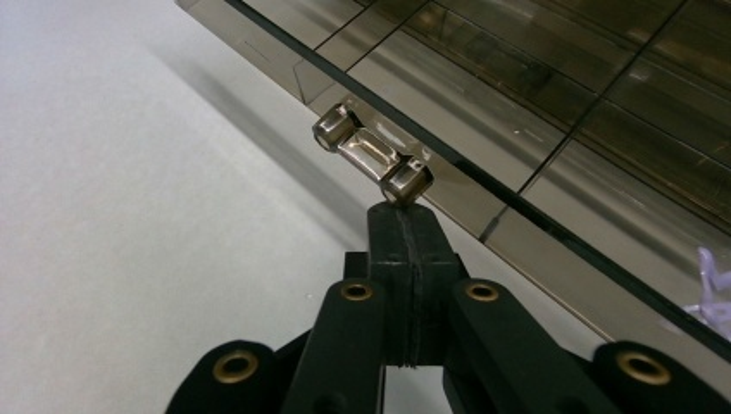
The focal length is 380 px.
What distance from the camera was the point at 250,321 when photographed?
12.2 centimetres

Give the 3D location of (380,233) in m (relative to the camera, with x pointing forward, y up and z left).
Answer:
(0.087, -0.006, -0.004)

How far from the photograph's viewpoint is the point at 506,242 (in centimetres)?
9.2

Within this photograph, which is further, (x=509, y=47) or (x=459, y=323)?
(x=509, y=47)

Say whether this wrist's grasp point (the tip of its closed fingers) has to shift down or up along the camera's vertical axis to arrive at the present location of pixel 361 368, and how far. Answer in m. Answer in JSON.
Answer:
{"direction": "down", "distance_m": 0.016}

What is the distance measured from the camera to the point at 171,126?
160 millimetres

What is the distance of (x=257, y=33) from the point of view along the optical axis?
0.11 meters

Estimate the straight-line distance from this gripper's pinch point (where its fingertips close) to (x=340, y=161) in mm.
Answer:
50

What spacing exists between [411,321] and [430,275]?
11mm

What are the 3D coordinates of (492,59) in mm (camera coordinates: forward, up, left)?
(176, 69, -60)

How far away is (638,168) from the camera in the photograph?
0.15 m

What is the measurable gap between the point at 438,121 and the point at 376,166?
8.6cm

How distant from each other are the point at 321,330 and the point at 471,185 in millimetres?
45

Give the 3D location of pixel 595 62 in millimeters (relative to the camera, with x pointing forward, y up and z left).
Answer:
(176, 68, -110)

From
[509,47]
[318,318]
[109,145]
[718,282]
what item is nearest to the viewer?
[318,318]

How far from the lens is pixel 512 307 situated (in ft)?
0.21

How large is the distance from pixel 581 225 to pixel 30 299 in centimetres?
19.5

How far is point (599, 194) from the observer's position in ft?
0.47

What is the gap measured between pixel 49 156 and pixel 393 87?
0.485 ft

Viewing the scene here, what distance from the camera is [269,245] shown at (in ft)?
0.44

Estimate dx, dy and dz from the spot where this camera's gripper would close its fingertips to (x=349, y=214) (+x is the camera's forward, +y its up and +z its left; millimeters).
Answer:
(28, 4, 15)

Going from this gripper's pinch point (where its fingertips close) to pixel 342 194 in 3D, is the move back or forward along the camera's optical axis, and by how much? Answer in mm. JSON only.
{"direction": "forward", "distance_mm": 32}

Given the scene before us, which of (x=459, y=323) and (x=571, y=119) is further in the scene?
(x=571, y=119)

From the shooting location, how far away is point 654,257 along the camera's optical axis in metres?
0.13

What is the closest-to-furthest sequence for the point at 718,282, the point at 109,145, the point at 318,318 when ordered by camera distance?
the point at 318,318, the point at 718,282, the point at 109,145

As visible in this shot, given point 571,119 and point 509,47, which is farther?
point 509,47

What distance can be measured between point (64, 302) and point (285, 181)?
0.277ft
